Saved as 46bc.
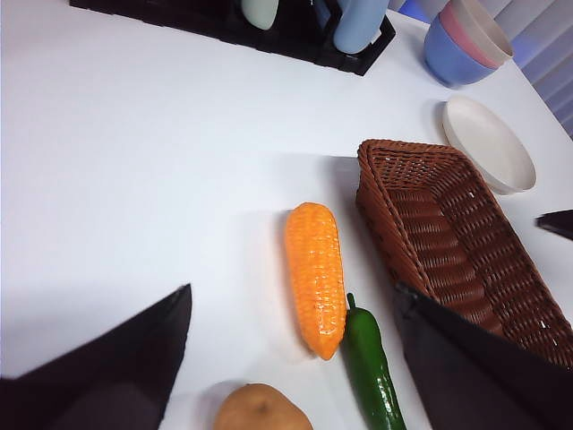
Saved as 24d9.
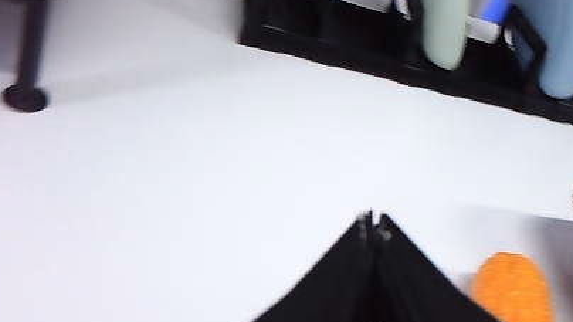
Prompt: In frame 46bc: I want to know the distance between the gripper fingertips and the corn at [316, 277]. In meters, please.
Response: ~0.189 m

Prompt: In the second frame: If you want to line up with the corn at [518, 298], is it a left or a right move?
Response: right

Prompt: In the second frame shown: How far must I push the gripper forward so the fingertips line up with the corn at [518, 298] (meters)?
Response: ~0.201 m

